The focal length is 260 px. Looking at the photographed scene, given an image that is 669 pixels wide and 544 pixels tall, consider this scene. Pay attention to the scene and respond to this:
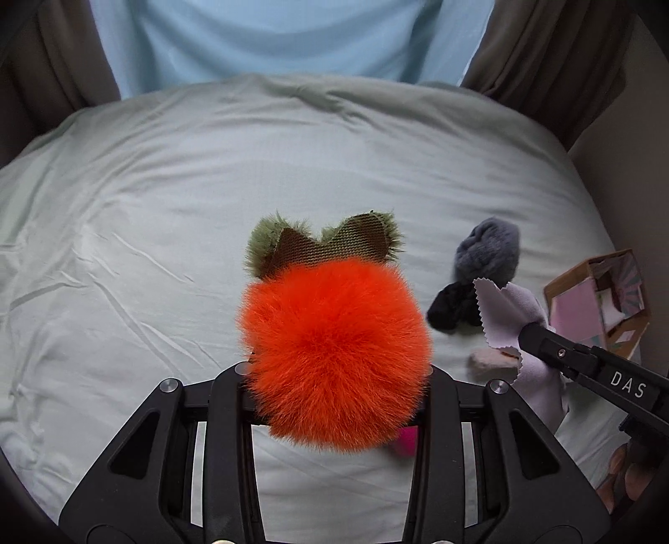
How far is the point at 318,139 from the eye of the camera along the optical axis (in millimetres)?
392

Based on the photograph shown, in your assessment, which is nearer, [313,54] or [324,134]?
[324,134]

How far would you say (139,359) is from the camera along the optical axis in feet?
0.688

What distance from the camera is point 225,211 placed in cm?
31.0

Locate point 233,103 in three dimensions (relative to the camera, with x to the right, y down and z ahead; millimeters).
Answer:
(-203, -310, 423)

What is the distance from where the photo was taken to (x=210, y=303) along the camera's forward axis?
255mm

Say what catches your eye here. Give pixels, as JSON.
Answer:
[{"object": "light blue curtain", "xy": [289, 37]}]

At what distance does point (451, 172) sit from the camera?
398 millimetres

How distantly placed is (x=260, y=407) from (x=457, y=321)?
263mm

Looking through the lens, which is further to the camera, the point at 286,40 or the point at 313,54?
the point at 313,54

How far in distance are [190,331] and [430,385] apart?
10.02 inches

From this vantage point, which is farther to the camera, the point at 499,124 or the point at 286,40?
the point at 286,40

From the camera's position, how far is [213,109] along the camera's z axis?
0.413 meters

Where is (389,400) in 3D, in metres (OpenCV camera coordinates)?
(0.014, 0.036, 0.057)

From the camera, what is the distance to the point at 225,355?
0.765ft

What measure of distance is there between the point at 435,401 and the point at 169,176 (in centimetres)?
42.4

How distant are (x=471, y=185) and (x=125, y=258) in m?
0.549

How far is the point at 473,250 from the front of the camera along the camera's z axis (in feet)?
0.913
